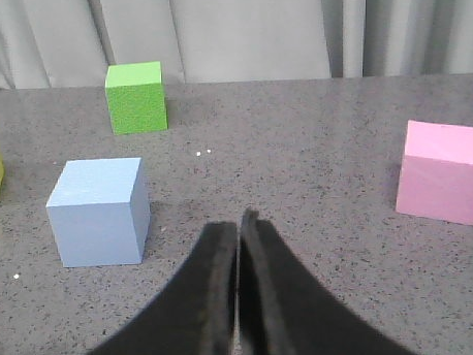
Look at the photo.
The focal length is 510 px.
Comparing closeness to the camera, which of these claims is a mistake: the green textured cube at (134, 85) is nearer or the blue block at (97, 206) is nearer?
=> the green textured cube is nearer
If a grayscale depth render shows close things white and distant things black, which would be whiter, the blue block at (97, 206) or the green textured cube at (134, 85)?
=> the blue block
